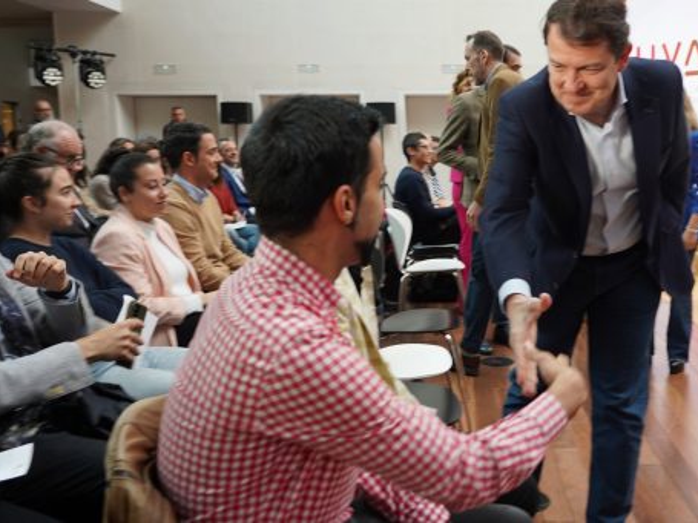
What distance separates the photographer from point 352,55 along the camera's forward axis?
9884 mm

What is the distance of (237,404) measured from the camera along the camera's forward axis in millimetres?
877

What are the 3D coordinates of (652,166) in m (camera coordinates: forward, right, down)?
(1.63, 0.70, -0.22)

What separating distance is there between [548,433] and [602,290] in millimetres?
880

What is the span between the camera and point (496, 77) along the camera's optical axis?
3.31 meters

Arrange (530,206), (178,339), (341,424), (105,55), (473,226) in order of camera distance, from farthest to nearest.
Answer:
(105,55) → (473,226) → (178,339) → (530,206) → (341,424)

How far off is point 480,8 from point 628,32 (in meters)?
8.61

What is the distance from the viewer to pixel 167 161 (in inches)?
136

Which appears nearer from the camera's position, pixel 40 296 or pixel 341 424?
pixel 341 424

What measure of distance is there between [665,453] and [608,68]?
177 centimetres

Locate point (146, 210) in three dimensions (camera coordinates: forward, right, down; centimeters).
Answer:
(279, -78, -19)

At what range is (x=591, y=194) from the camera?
1.68 meters

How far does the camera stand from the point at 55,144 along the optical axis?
356cm

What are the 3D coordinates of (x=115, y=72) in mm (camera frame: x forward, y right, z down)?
(10304, -3287, -2665)

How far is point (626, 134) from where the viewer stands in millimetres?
1668

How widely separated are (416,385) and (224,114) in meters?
8.35

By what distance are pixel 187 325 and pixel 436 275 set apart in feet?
9.52

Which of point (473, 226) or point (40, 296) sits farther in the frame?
point (473, 226)

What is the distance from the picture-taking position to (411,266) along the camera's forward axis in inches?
161

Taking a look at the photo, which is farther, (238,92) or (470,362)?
(238,92)

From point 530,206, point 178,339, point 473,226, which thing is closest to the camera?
point 530,206

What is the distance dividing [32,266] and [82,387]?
1.35 feet

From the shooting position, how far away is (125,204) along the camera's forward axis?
281cm
